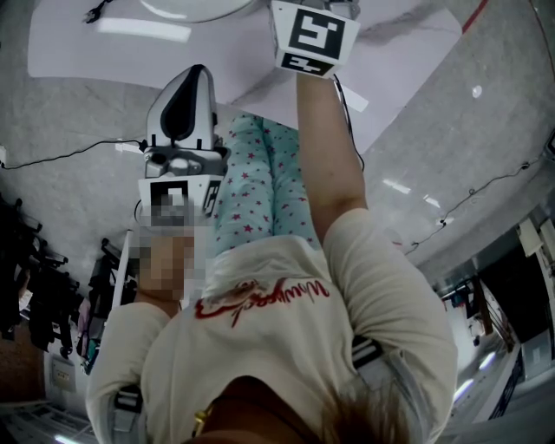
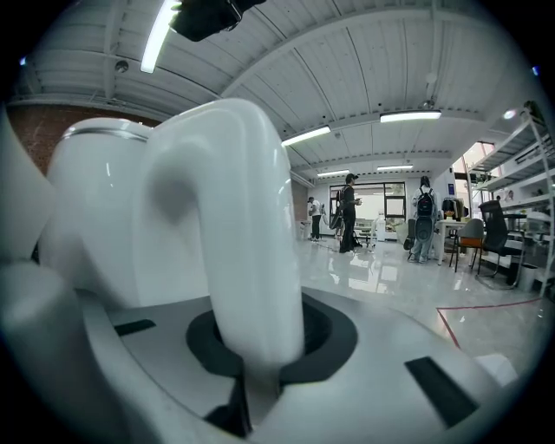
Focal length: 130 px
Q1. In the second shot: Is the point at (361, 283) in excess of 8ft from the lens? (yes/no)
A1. No

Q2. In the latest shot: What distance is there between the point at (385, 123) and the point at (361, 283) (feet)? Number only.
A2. 11.2

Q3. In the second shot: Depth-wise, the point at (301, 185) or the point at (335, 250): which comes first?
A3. point at (335, 250)

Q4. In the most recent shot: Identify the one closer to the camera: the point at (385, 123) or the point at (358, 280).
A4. point at (358, 280)

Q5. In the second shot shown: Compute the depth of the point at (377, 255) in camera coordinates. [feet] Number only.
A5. 8.2

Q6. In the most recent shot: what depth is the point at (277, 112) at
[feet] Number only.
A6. 7.9

